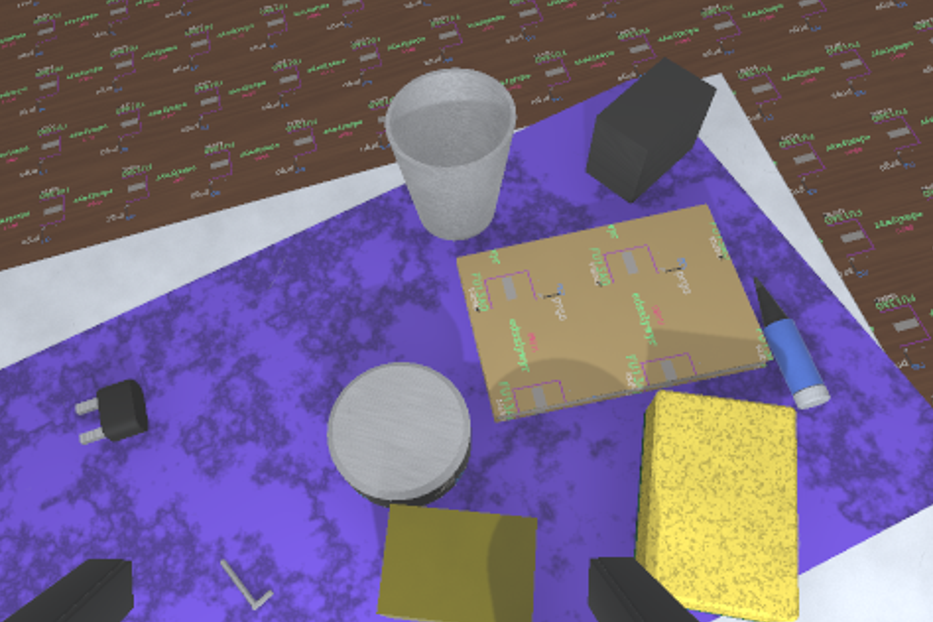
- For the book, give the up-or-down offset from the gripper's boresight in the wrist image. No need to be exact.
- I'd say 2 inches up.
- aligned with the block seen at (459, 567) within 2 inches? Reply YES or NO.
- NO
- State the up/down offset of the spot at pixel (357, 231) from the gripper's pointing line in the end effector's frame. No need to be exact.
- 4 inches up in the tool frame.
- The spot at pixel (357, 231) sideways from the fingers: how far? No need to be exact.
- I'd say 1 inch left.
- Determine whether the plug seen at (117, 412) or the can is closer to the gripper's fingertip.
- I'd say the can.
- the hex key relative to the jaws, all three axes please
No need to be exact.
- Travel 3 inches left, 4 inches down and 9 inches forward.
